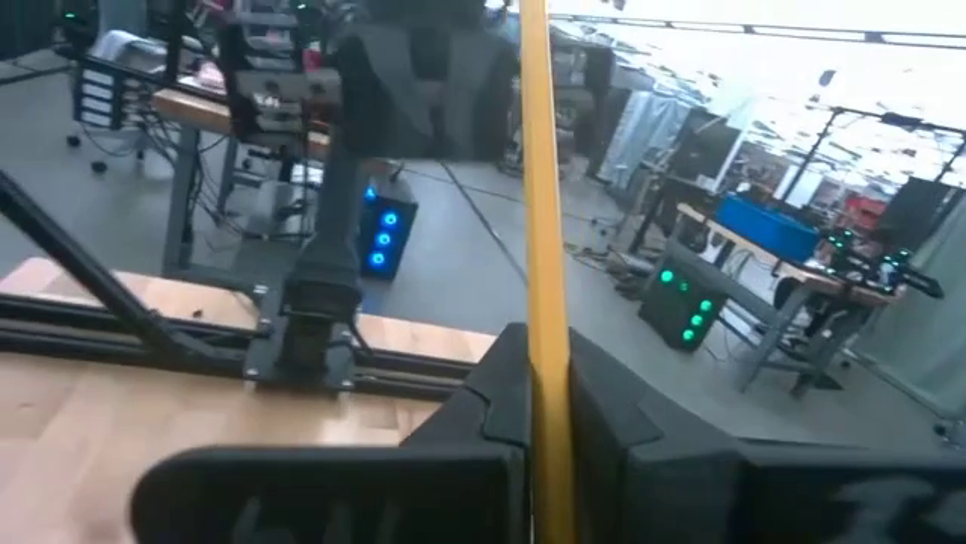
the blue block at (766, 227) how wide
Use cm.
around 23.6 centimeters
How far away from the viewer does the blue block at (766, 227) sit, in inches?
around 125.3 inches
